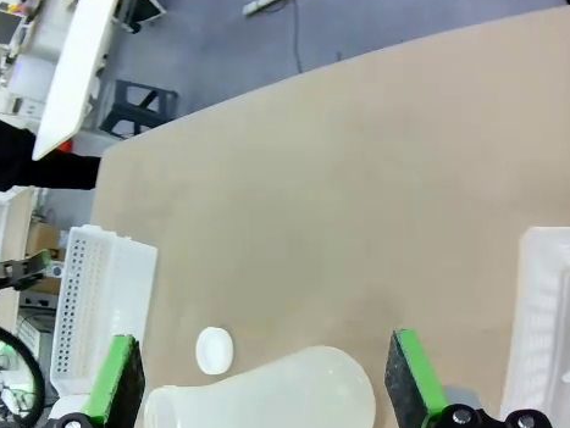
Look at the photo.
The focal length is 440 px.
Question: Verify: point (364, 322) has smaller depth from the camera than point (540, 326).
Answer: no

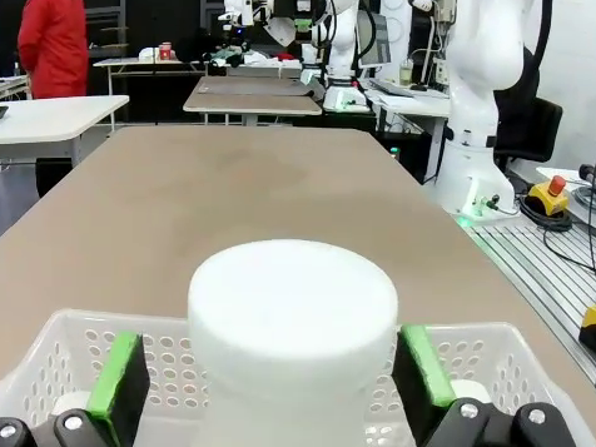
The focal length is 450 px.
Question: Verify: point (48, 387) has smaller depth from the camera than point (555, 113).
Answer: yes

